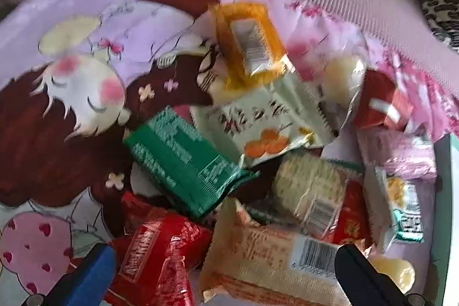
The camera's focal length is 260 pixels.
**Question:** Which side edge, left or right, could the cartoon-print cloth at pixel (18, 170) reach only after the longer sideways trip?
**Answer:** right

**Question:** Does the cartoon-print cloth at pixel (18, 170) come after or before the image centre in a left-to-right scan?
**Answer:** before

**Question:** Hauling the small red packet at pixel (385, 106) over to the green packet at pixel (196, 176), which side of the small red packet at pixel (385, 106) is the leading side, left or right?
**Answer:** left

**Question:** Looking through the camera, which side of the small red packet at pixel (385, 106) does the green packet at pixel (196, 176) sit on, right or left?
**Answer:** left

